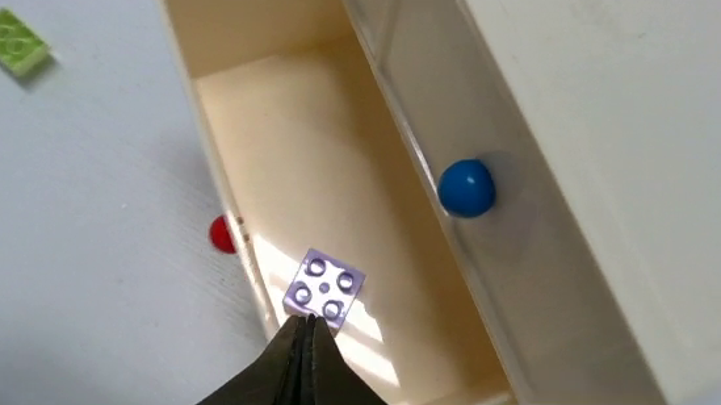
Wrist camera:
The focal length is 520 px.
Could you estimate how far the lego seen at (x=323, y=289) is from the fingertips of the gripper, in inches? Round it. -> 4 in
